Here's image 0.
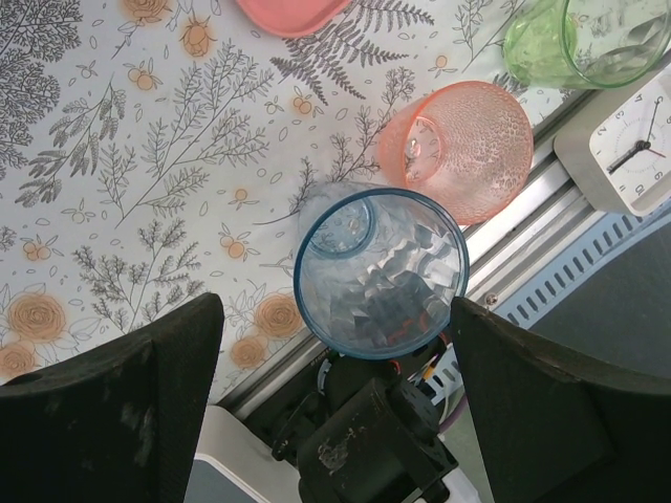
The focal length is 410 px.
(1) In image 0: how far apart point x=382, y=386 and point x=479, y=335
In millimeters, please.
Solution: I get 144 millimeters.
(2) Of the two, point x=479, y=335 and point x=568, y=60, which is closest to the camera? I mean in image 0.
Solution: Going with point x=479, y=335.
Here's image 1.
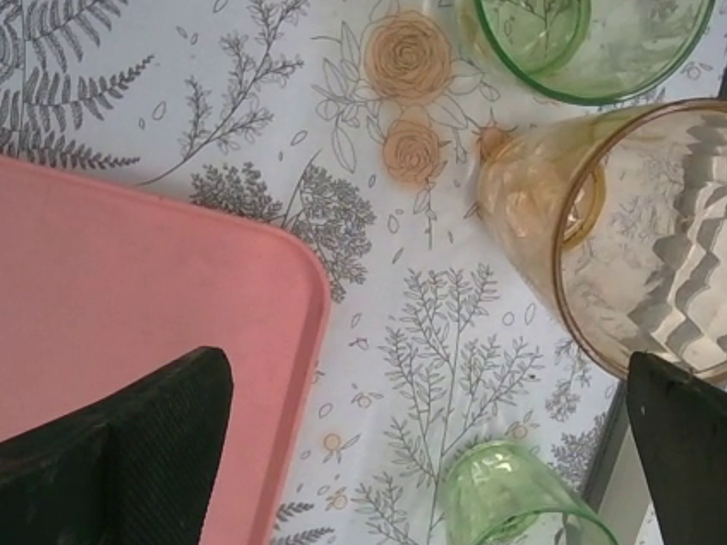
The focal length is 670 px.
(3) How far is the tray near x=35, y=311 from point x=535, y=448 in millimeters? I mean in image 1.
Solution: Roughly 249 millimeters.
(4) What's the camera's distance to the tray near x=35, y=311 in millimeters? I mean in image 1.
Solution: Estimated at 306 millimeters.
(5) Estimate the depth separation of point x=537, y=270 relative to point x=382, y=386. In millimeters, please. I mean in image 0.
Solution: Around 113 millimeters, I think.
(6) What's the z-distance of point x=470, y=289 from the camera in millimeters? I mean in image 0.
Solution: Estimated at 357 millimeters.
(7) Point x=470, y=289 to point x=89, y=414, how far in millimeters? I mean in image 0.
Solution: Estimated: 330 millimeters.
